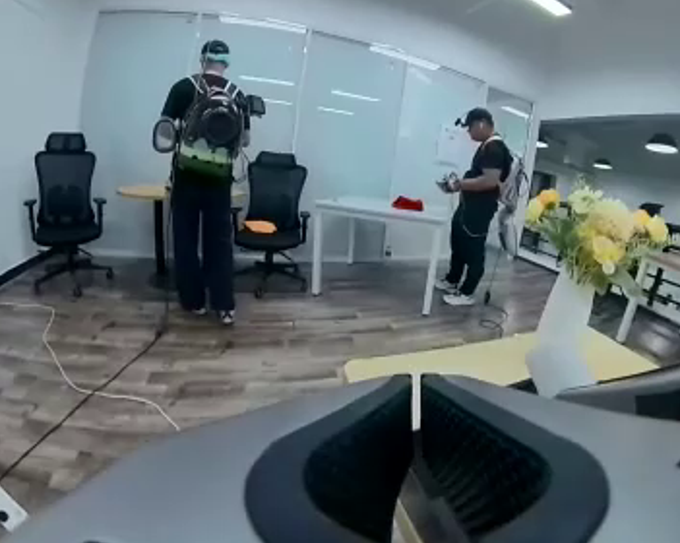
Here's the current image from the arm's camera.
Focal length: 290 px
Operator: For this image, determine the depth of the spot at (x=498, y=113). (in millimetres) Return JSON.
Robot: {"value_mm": 3058}
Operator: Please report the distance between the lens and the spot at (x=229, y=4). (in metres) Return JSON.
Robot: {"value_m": 2.109}
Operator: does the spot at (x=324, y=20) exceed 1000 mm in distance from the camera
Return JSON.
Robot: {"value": true}
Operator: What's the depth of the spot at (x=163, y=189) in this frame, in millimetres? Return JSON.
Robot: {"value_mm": 2136}
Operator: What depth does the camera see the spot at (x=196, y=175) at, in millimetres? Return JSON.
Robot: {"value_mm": 1578}
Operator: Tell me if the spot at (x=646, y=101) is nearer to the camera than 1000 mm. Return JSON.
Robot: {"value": false}
